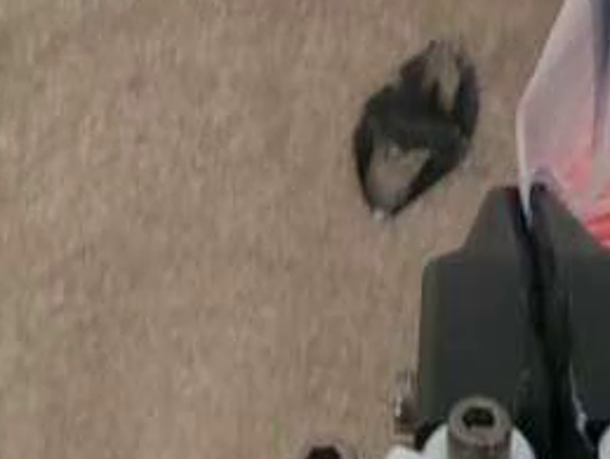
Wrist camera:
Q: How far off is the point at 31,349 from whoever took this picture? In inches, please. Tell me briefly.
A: In camera coordinates, the point at 31,349 has a depth of 18 inches.
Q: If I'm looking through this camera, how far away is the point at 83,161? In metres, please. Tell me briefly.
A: The point at 83,161 appears at a camera distance of 0.49 metres.
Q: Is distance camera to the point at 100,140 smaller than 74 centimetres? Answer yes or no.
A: Yes.
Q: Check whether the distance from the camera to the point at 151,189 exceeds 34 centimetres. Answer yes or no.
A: Yes.
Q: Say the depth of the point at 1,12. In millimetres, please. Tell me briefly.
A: Measured from the camera, the point at 1,12 is 515 millimetres away.
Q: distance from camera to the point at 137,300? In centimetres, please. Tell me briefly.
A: The z-distance from the camera to the point at 137,300 is 46 centimetres.
